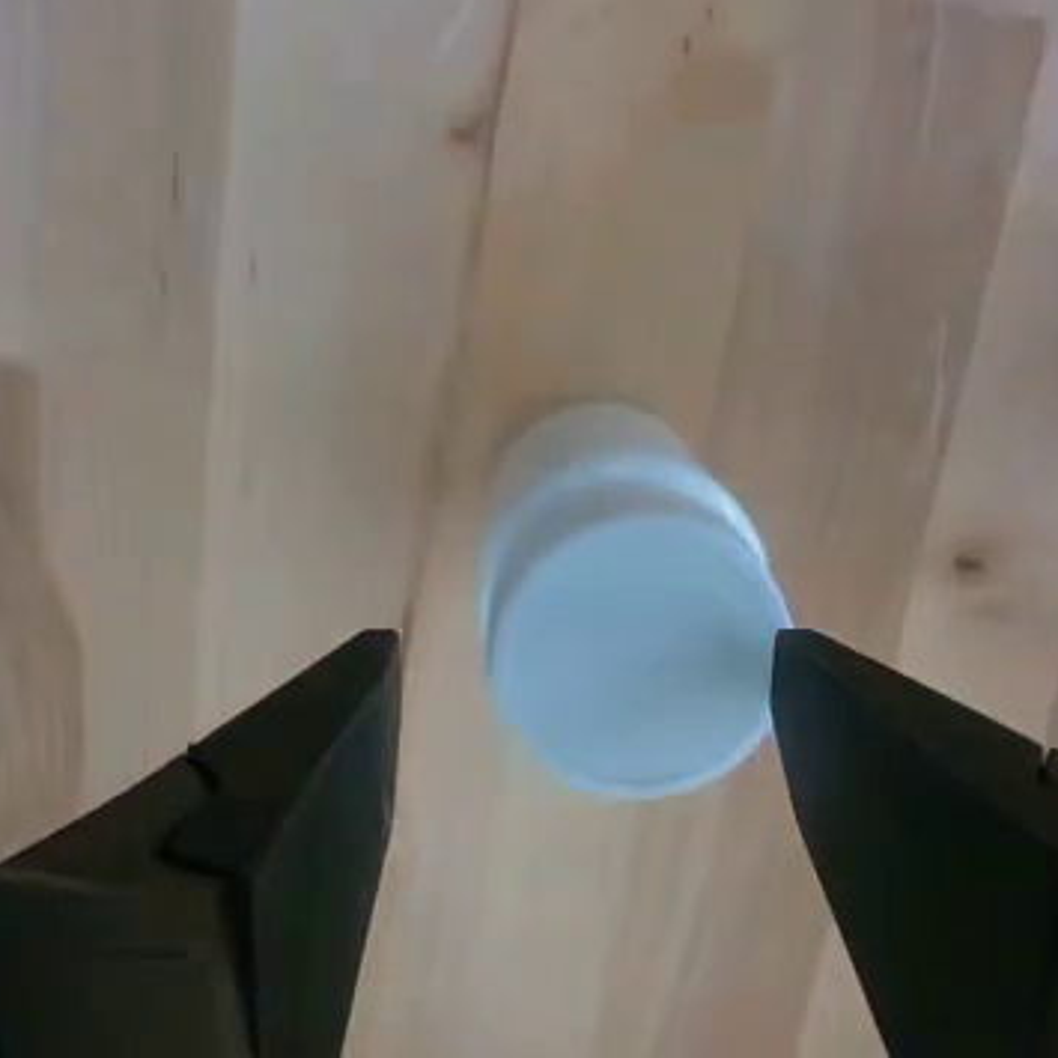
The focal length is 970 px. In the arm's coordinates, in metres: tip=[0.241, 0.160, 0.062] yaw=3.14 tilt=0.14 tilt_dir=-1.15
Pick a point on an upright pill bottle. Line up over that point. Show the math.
Upright pill bottle: at (618, 600)
Going straight down, the gripper lands at: (607, 687)
Gap right in the picture ~ 0.001 m
Gap up in the picture ~ 0.011 m
Picture right, in the arm's axes = (cos(yaw), sin(yaw)) = (cos(3.14), sin(3.14)) = (-1.000, 0.002)
Picture up, in the arm's axes = (-sin(yaw), cos(yaw)) = (-0.002, -1.000)
Move = gap right * picture right + gap up * picture up = 0.001 * (-1.000, 0.002) + 0.011 * (-0.002, -1.000) = (-0.001, -0.011) m
Goal = tip + move = (0.241, 0.160) + (-0.001, -0.011) = (0.240, 0.149) m
Distance to move = sqrt((-0.001)**2 + (-0.011)**2) = 0.011 m
Lined up already (within 0.02 m)? 0.011 < 0.02, so yes
